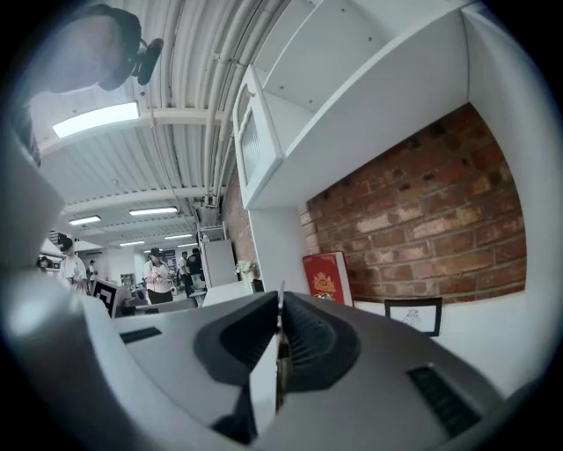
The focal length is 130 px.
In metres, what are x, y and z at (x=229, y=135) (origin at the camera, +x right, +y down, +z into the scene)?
(-0.691, -1.164, 1.425)

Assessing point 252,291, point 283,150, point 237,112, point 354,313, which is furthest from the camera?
point 252,291

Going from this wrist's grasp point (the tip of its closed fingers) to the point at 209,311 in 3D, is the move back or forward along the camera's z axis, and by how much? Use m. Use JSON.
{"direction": "back", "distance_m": 0.041}

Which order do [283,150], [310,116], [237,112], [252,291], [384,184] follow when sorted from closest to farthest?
[283,150]
[384,184]
[310,116]
[237,112]
[252,291]

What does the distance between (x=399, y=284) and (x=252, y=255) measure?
4.834 ft

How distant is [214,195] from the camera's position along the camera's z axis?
2707 millimetres

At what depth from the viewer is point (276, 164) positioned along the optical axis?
285 mm

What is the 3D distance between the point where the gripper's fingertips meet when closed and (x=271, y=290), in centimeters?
40.6

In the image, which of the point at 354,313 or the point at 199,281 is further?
the point at 199,281

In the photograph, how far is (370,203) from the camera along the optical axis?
40.1cm

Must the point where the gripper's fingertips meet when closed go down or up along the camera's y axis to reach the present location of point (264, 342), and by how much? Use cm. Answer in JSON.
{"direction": "down", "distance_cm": 3.5}

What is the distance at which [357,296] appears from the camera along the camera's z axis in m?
0.46

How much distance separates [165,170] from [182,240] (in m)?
3.16

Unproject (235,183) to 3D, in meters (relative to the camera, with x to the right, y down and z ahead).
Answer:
(-0.756, -0.675, 1.961)

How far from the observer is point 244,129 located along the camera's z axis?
0.46 metres

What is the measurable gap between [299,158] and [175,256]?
540.8 centimetres

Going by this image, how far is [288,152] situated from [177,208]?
3648 mm

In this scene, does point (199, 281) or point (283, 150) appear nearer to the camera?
point (283, 150)

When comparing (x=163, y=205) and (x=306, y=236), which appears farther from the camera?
(x=163, y=205)

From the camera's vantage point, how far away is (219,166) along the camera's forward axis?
1.84 meters

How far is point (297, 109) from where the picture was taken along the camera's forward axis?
1.207ft

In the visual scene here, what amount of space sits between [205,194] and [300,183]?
9.947ft

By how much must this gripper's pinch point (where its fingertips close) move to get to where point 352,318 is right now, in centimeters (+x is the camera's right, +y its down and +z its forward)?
(4.6, -0.1, -4.5)

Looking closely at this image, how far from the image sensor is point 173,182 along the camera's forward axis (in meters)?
2.34

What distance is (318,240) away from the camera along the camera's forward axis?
63.5 cm

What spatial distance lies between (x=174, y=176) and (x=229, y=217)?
1.45m

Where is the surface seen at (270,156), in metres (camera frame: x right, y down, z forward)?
(-0.030, -0.160, 0.281)
